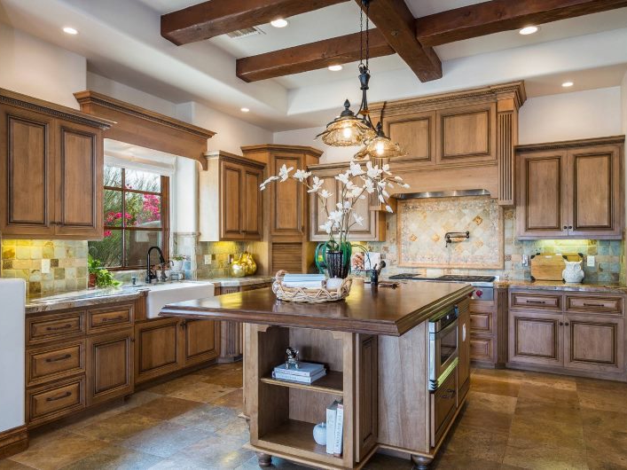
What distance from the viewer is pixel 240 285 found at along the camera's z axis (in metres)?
4.97

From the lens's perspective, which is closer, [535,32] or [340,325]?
[340,325]

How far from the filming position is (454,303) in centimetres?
305

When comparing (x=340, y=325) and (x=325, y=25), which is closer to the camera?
(x=340, y=325)

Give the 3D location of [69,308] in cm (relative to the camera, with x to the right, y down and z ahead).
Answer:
(-170, 51, 318)

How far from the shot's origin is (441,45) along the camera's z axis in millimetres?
4518

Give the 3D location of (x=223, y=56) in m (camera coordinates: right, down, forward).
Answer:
(-0.91, -1.80, 4.65)

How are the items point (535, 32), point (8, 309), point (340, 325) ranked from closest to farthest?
point (340, 325) → point (8, 309) → point (535, 32)

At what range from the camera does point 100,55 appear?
387cm

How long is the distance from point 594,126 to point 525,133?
2.12 ft

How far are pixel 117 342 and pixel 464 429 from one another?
2.64 m

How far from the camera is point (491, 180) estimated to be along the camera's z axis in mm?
4858

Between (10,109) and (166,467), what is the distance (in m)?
2.51

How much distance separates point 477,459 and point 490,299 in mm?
2240

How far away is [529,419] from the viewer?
11.2ft

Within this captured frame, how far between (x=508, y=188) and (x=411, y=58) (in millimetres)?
1636

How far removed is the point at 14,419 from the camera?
279cm

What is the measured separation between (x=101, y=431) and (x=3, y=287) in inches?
46.2

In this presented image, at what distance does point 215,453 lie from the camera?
2.80 m

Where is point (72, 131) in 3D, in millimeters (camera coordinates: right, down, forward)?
(-1839, -787, 3474)

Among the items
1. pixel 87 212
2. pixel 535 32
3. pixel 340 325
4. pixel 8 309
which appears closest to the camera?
pixel 340 325

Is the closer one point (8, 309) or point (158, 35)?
point (8, 309)

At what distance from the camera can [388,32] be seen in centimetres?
377
